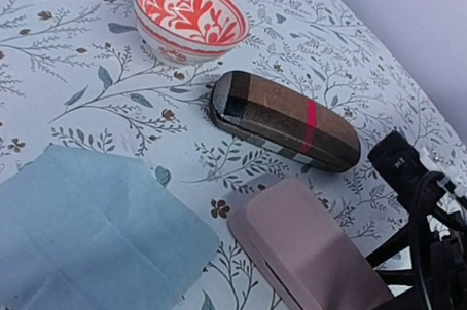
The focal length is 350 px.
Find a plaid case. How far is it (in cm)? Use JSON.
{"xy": [254, 108], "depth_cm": 29.2}
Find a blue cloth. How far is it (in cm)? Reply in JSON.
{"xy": [80, 241], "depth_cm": 19.2}
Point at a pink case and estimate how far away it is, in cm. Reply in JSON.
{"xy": [286, 231], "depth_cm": 24.7}
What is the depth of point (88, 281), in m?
0.182
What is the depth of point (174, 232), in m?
0.232
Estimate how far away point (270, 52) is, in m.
0.423
